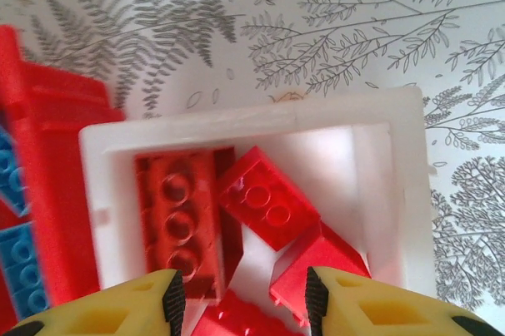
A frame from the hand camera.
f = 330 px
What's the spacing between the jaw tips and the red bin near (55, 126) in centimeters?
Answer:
roughly 10.6cm
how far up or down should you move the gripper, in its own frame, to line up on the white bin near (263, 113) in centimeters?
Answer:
up by 3.9cm
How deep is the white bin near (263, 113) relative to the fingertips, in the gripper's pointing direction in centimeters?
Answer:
roughly 3.7cm
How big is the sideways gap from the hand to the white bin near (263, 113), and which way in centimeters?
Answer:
right by 0.7cm
